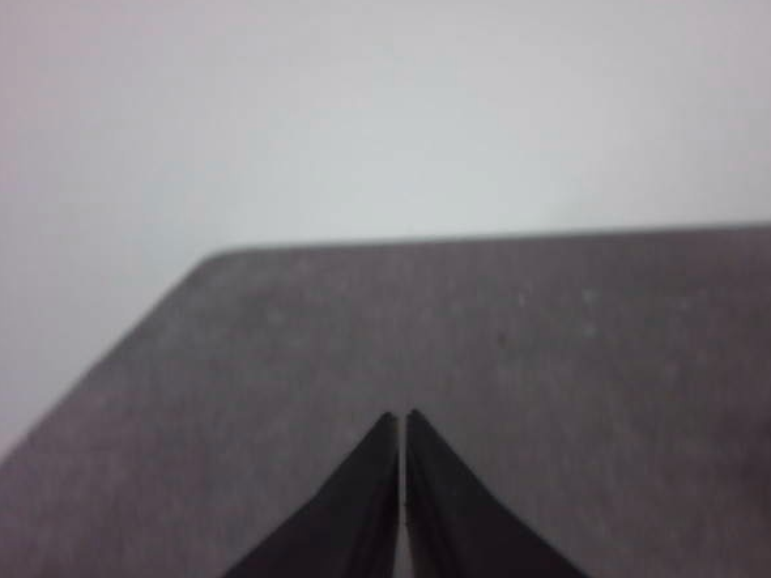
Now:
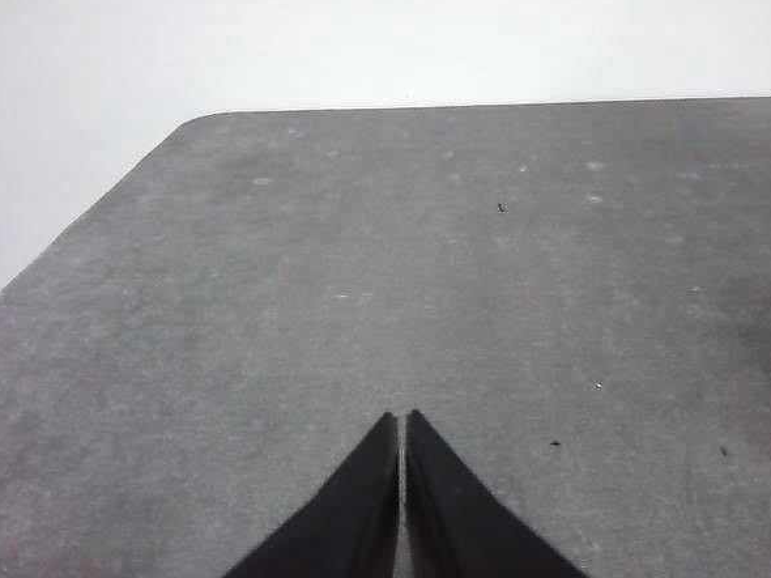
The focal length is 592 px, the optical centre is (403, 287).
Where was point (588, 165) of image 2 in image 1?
[583, 296]
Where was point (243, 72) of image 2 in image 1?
[260, 214]
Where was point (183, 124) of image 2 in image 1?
[201, 261]
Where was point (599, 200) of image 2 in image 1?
[593, 331]
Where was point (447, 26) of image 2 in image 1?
[446, 171]
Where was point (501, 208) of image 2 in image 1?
[501, 339]
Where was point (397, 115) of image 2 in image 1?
[403, 249]
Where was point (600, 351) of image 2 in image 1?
[602, 487]
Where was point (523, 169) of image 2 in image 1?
[521, 300]
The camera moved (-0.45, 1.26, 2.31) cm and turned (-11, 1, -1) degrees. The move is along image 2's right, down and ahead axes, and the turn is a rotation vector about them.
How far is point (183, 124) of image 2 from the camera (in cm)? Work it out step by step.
In image 1: (201, 261)
Lens distortion: small
Corrected for the turn = (201, 261) rotated by (11, -1, 1) degrees = (185, 140)
Parallax in y = 140 - 124 = 16 px
Pixels from centre = 140 - 287 = -147 px
Depth = (focal length · move down - pixels from centre · move ahead) / parallax = (592 · 1.26 - (-147) · 2.31) / 16 = (745.92 - (-339.57)) / 16 = 1085.49 / 16 = 67.8 cm
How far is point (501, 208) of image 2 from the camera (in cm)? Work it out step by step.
In image 1: (501, 339)
Lens distortion: small
Corrected for the turn = (501, 339) rotated by (11, -1, 1) degrees = (491, 227)
Parallax in y = 227 - 208 = 19 px
Pixels from centre = 227 - 287 = -60 px
Depth = (focal length · move down - pixels from centre · move ahead) / parallax = (592 · 1.26 - (-60) · 2.31) / 19 = (745.92 - (-138.6)) / 19 = 884.52 / 19 = 46.6 cm
